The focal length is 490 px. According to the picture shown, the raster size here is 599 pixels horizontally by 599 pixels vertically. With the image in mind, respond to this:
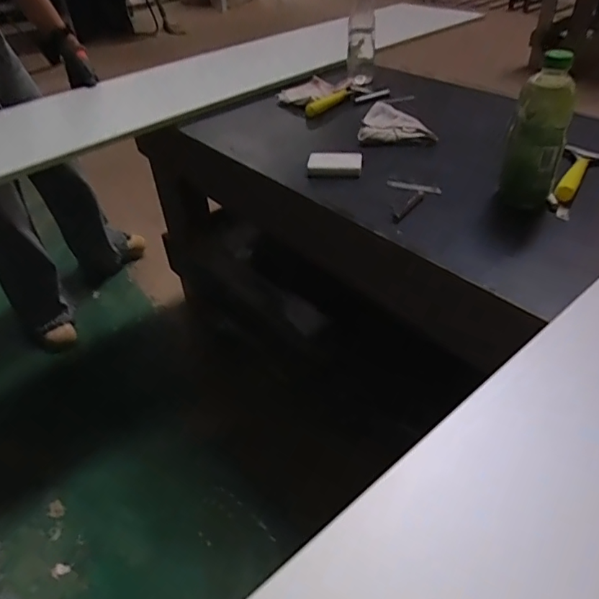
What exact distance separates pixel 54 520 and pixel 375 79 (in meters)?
1.471

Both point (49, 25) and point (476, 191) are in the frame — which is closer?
point (476, 191)

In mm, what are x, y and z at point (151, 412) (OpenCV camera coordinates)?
(-487, 373, 1624)

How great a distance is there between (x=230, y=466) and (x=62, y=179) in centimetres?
119.7

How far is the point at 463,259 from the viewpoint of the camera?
0.777m

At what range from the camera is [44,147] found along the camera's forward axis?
4.591 ft

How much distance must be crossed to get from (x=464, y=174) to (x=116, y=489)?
1159mm

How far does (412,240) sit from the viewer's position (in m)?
0.781

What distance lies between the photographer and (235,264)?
4.602 feet

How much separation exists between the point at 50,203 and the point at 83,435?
85.6 centimetres

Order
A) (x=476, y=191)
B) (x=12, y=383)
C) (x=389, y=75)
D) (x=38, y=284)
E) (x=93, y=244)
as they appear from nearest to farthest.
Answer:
(x=476, y=191) → (x=389, y=75) → (x=12, y=383) → (x=38, y=284) → (x=93, y=244)

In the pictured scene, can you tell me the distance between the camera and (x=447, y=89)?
1.333 meters

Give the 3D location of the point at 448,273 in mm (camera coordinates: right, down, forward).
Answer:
(215, -38, 711)

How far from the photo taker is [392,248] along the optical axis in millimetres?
793

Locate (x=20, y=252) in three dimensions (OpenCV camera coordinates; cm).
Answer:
(-93.1, -15.7, 164.7)

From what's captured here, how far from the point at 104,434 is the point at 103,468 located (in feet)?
0.832

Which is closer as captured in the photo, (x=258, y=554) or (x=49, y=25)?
(x=258, y=554)

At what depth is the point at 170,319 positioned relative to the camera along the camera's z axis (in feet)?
6.028

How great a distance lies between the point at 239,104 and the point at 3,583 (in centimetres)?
128.1

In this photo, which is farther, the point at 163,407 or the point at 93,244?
the point at 93,244

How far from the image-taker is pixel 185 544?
120.7cm

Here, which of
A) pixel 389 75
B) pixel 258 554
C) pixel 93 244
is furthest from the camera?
pixel 93 244

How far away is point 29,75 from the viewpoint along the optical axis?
1.566m
